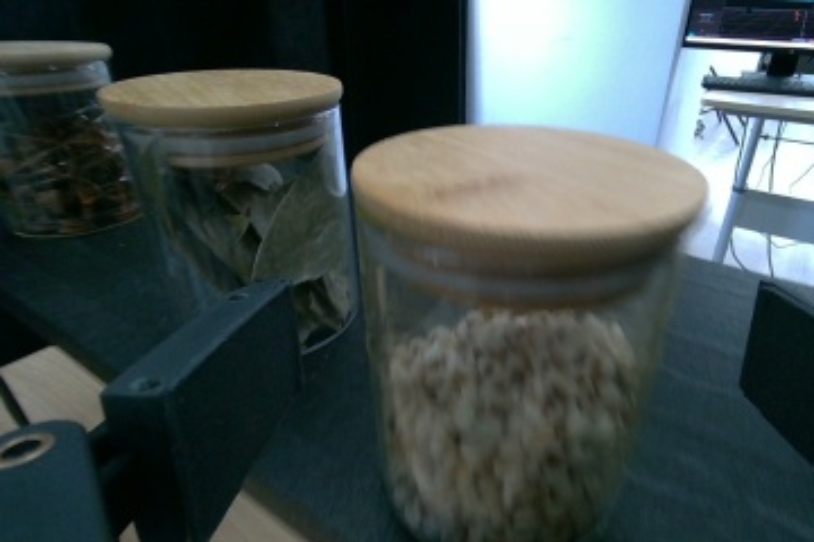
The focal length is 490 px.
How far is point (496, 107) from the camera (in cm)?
181.7
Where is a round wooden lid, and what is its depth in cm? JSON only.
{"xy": [215, 98], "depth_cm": 13.3}
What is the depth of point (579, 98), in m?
1.67
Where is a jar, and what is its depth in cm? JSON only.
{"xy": [66, 195], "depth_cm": 23.9}
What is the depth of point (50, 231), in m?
0.24
